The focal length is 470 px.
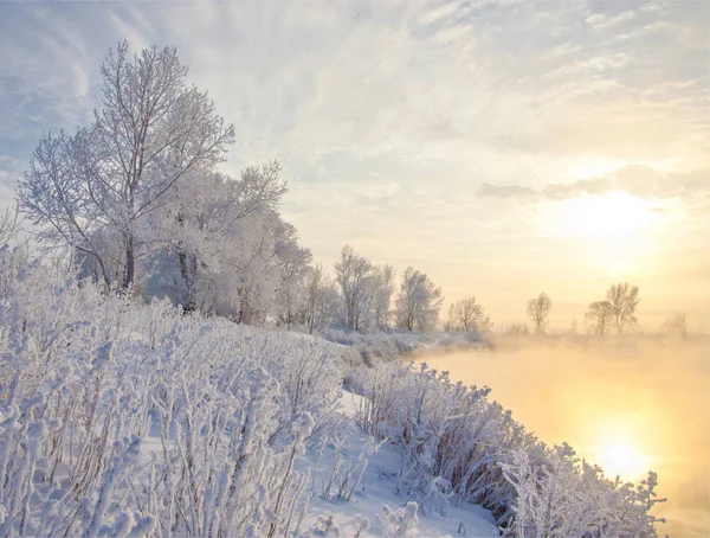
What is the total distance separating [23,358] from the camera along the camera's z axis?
2598 mm

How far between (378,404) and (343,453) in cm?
123

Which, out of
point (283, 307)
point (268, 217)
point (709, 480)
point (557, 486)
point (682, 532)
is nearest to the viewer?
point (557, 486)

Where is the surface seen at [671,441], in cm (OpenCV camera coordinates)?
(686, 373, 1029)

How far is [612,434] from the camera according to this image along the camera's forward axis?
10.2 meters

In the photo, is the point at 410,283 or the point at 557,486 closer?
the point at 557,486

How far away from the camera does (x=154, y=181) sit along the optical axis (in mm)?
13820

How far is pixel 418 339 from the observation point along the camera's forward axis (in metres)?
33.0

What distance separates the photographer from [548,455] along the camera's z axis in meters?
3.98

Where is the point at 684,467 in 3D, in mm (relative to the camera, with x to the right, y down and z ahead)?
(5630, 3386, 8109)

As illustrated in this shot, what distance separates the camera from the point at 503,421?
15.6ft

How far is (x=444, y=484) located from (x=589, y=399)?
43.0ft

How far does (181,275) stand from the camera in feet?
70.2

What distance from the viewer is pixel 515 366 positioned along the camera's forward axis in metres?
24.0

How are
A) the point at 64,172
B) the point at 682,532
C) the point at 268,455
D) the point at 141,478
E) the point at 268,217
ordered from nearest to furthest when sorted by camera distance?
the point at 268,455 → the point at 141,478 → the point at 682,532 → the point at 64,172 → the point at 268,217

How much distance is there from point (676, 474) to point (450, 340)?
27.3 m

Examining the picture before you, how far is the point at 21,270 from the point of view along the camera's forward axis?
522 centimetres

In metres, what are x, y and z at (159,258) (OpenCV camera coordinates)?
(-9.23, -0.47, 22.36)

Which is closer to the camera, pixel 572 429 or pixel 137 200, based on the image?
pixel 572 429

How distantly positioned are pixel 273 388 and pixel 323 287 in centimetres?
4657

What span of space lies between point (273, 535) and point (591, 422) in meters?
11.4

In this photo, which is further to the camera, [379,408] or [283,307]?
[283,307]

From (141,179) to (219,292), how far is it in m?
7.87
